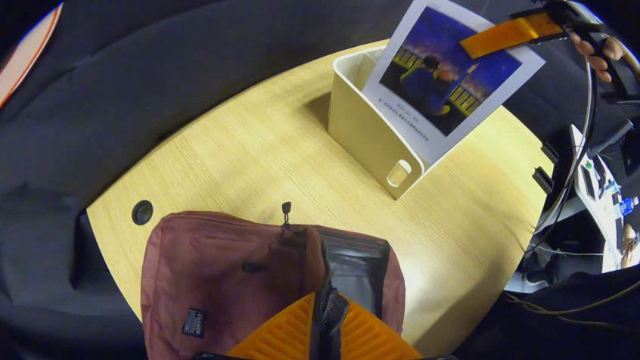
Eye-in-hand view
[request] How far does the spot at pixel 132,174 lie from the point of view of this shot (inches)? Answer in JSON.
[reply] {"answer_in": 16.8}
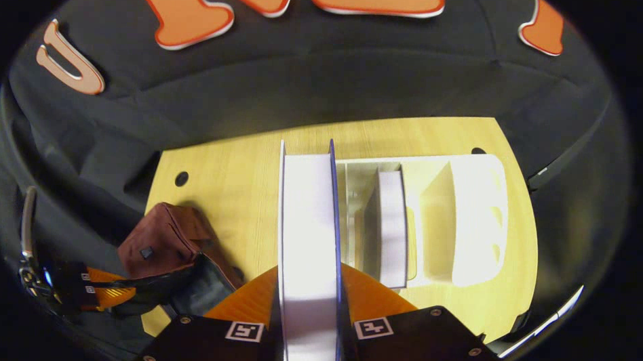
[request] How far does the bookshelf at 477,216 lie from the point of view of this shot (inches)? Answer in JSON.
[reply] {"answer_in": 10.9}
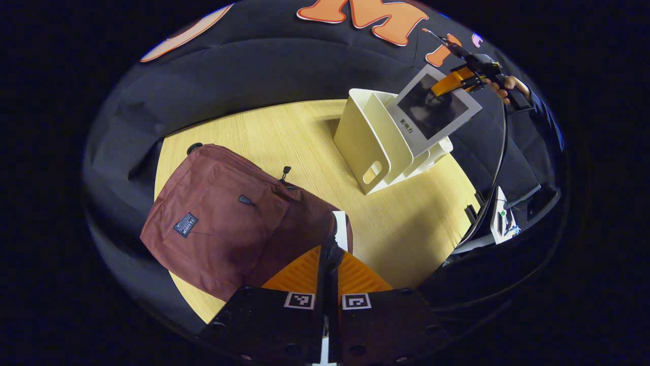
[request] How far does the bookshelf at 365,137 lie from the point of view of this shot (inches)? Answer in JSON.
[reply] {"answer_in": 13.4}
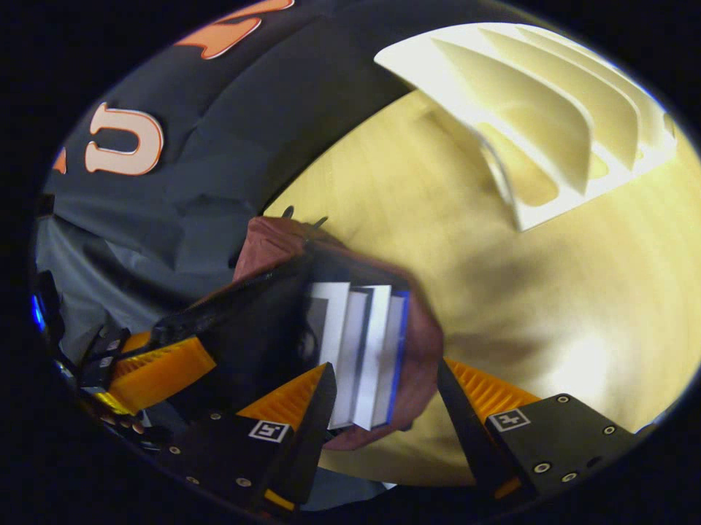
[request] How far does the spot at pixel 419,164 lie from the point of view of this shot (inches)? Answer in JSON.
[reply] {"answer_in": 11.5}
